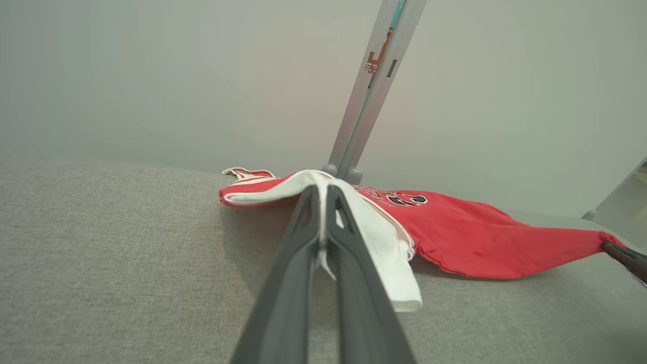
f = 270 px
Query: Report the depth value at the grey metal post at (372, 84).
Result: approximately 0.560 metres
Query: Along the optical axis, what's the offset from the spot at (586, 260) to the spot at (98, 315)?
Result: approximately -0.216 metres
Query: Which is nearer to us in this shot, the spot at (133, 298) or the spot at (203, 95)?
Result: the spot at (133, 298)
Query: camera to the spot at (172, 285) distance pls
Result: approximately 0.174 metres
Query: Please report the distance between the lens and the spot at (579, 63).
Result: approximately 0.610 metres
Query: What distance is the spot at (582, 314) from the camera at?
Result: approximately 0.264 metres
